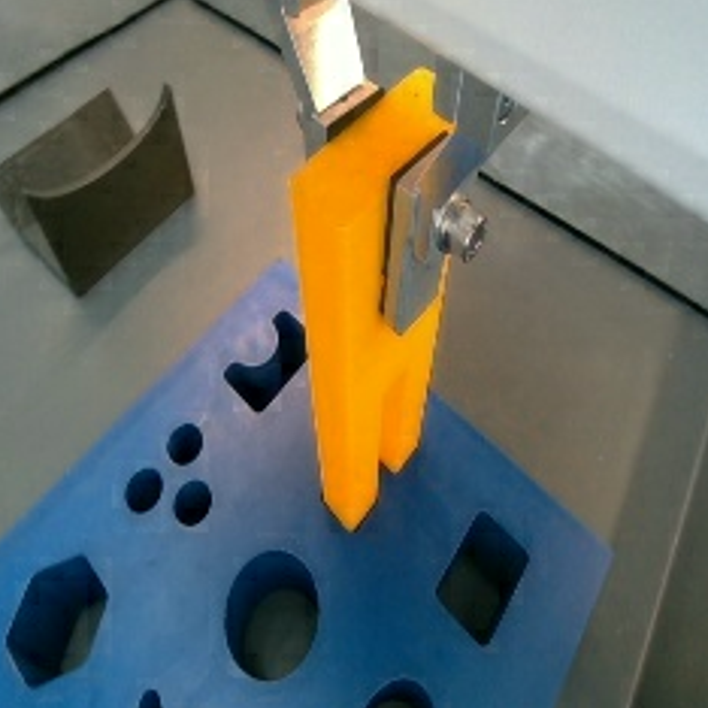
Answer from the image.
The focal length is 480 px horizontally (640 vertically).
Query: How far does the point at (331, 343) lie from the point of view of this shot in m?
Result: Close to 0.140 m.
Query: How far off is the point at (310, 667) from whoever took this picture in m?
Result: Roughly 0.201 m from the viewpoint.
Query: What is the direct line distance between the point at (512, 521) and the point at (310, 667) in m?
Result: It comes to 0.109 m.
